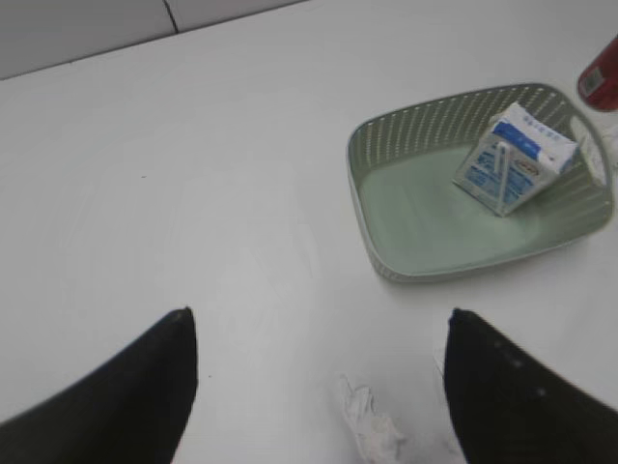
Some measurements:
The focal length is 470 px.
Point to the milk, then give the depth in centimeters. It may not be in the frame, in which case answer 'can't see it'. (512,159), 41cm
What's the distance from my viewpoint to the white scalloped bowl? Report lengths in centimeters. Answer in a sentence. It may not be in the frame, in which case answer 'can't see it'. can't see it
